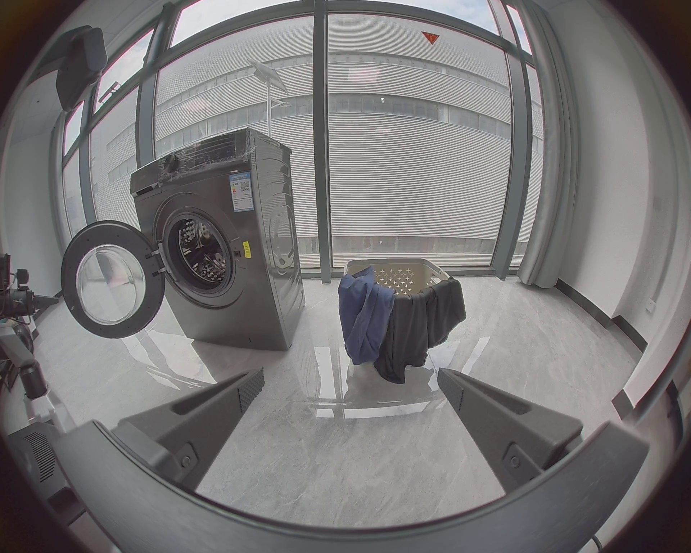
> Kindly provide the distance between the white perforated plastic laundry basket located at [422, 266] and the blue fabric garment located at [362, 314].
Roughly 42.2 centimeters in a straight line.
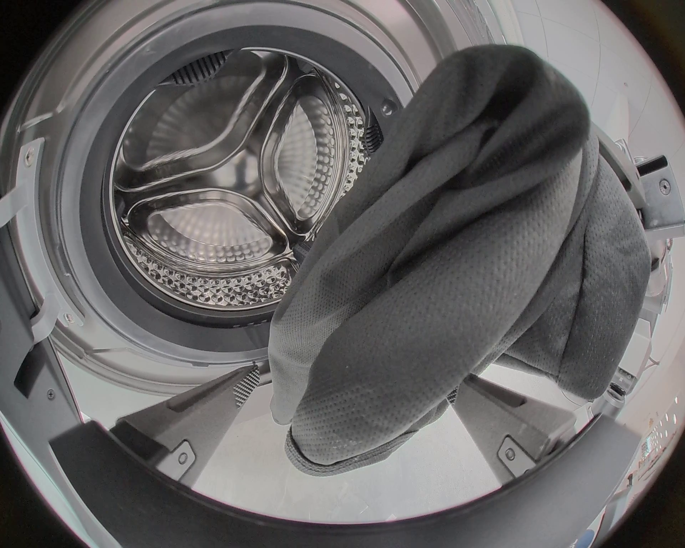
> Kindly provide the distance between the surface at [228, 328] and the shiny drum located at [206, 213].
Roughly 25.9 centimeters in a straight line.
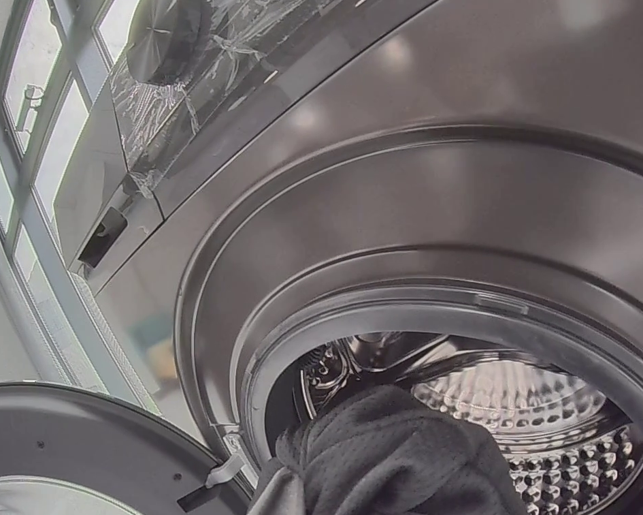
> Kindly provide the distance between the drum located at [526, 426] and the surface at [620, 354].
Roughly 40.0 centimeters in a straight line.
